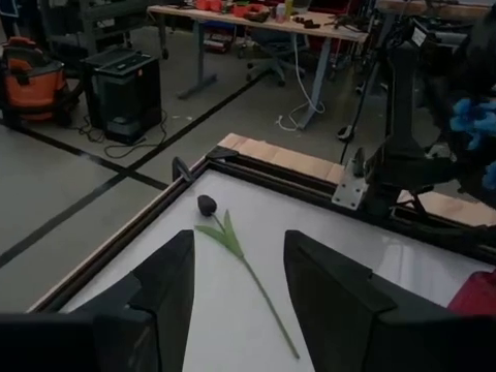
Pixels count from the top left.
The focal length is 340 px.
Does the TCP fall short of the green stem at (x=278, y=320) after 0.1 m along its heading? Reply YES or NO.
YES

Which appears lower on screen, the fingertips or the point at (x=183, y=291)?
the point at (x=183, y=291)

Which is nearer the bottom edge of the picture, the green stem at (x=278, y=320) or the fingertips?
the green stem at (x=278, y=320)

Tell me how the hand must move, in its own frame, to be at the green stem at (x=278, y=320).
right: 8.6 cm / down: 28.9 cm / forward: 29.4 cm

